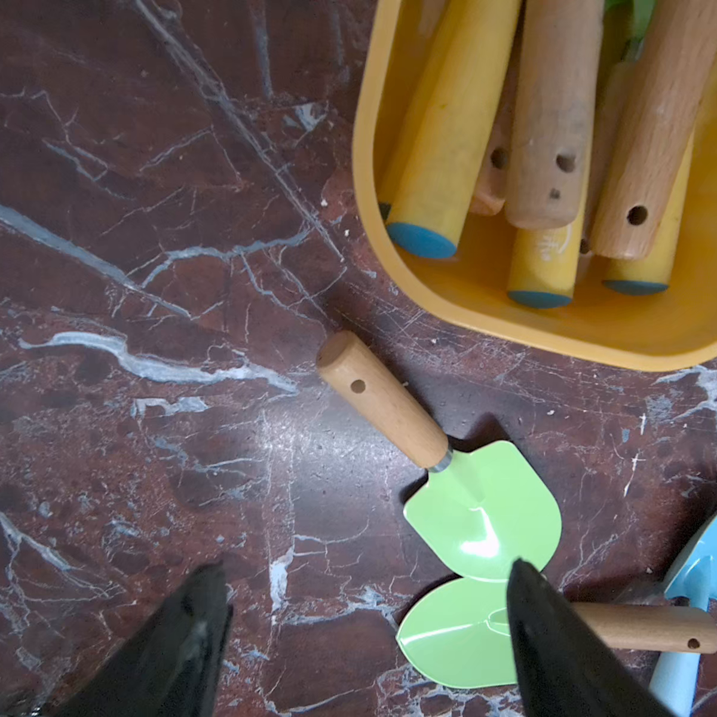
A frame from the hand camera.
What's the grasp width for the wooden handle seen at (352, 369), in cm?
2.1 cm
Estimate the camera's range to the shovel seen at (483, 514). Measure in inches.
9.0 in
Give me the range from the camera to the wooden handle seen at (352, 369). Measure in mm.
165 mm
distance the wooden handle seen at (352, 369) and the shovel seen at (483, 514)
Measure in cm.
12.4 cm
